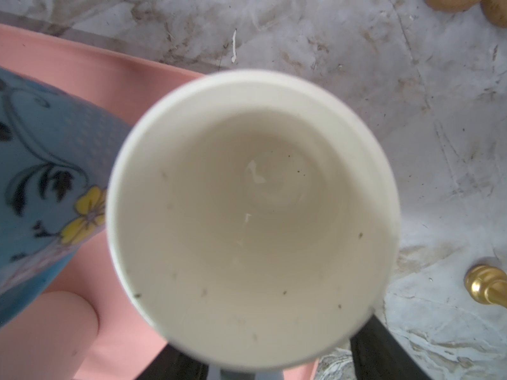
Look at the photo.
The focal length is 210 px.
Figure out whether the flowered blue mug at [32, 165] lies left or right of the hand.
left
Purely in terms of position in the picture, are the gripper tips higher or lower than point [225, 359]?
Higher.
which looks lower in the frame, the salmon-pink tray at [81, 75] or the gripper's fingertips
The gripper's fingertips.
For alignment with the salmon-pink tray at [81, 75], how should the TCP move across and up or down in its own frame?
Left: 0.136 metres, then up: 0.086 metres.
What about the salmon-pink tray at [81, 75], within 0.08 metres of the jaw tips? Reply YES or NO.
NO.
